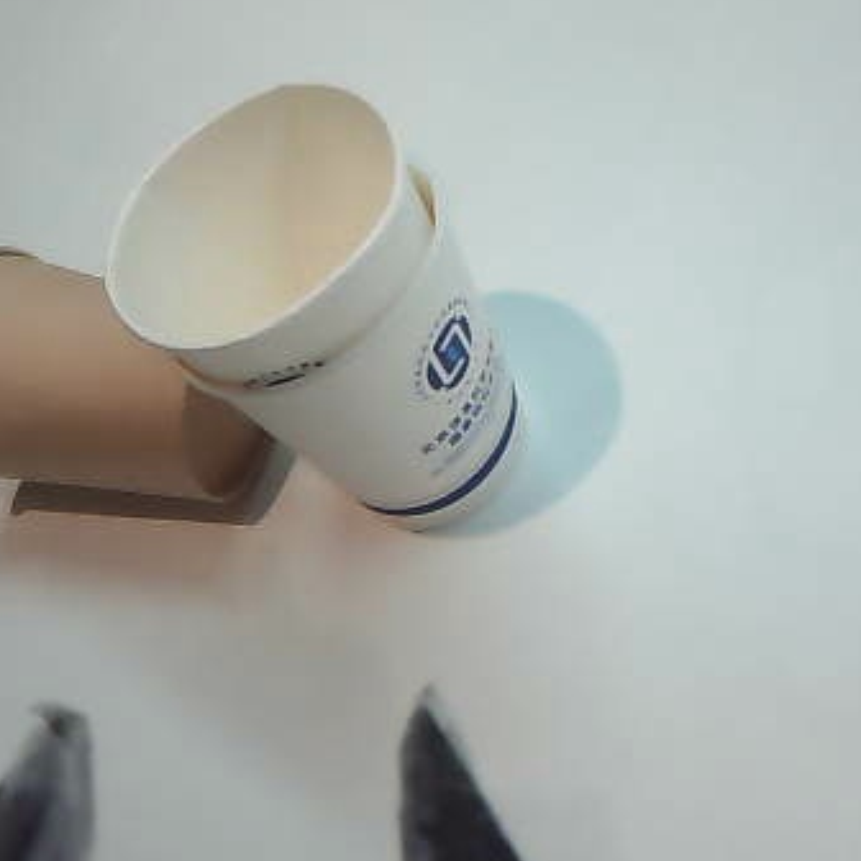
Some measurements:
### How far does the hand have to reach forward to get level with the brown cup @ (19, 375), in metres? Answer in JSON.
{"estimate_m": 0.201}

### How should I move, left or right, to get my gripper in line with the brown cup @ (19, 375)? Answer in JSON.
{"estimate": "left"}

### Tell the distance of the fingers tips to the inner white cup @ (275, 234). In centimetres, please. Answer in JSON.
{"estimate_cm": 20.2}

